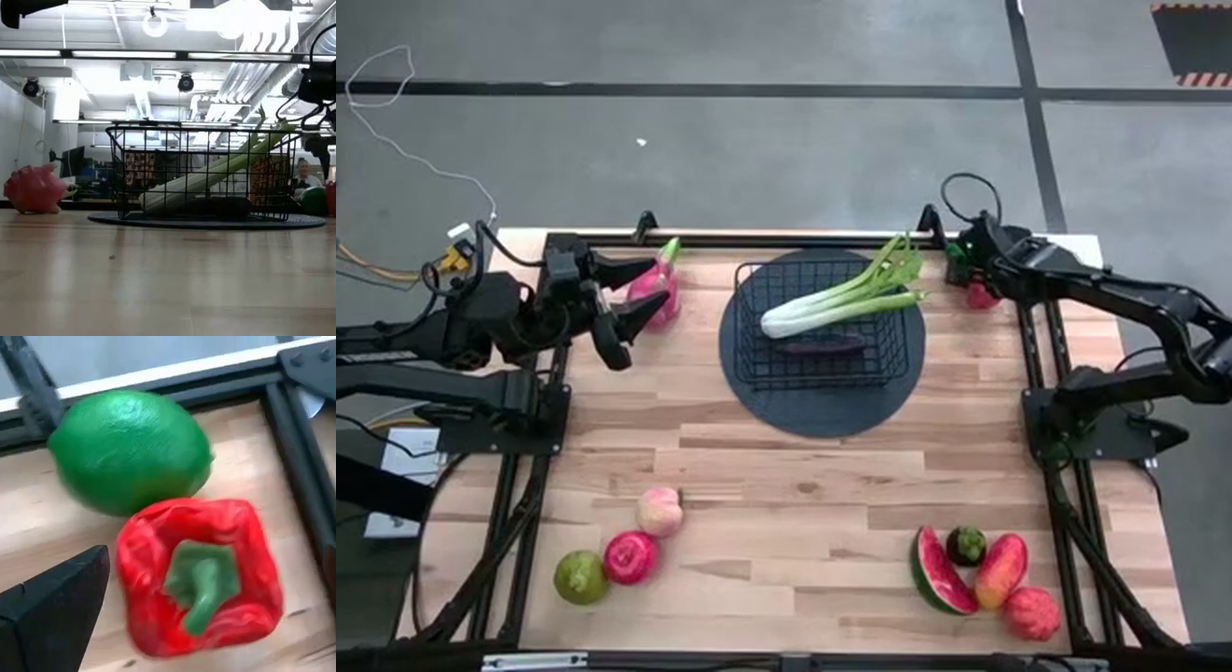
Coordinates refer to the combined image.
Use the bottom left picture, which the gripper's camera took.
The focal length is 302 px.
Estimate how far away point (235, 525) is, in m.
0.124
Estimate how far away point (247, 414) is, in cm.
21.9
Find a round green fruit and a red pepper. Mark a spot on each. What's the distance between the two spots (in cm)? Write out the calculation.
Round green fruit: at (128, 450), depth: about 14.4 cm
Red pepper: at (200, 574), depth: about 12.1 cm
Gap in the image plane: about 6.4 cm
Depth gap = 14.4 - 12.1 = 2.3 cm
Distance = sqrt(gap in the image plane^2 + depth gap^2) = sqrt(6.4^2 + 2.3^2) = 6.8 cm
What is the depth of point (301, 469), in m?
0.193
